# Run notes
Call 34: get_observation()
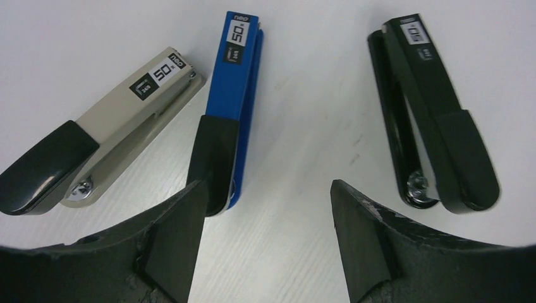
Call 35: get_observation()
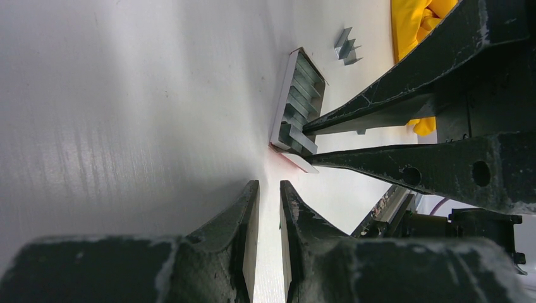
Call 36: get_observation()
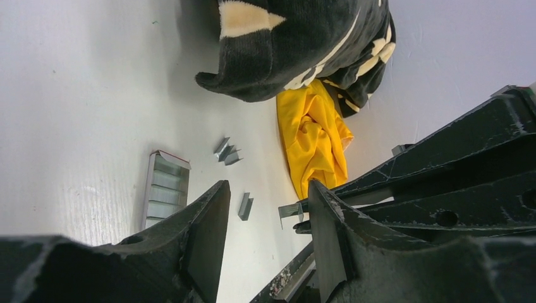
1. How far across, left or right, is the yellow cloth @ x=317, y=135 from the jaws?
right by 9.0 centimetres
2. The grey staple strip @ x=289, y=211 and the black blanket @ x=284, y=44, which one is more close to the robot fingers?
the grey staple strip
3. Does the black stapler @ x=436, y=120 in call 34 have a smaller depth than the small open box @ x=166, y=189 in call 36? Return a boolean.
true
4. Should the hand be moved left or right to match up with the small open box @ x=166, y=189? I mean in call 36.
left
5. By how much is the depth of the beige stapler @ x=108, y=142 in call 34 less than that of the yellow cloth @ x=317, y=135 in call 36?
35.0 centimetres
